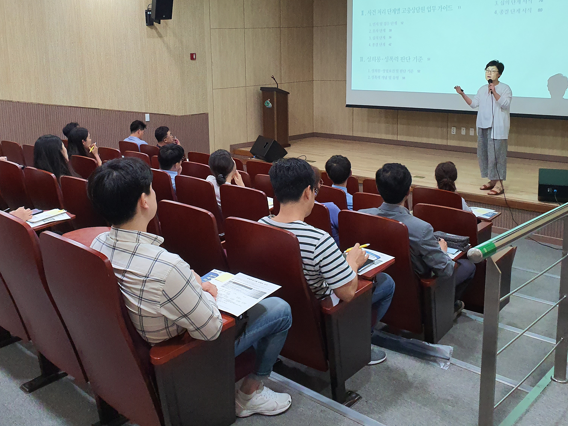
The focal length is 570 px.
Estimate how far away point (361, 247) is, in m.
2.884
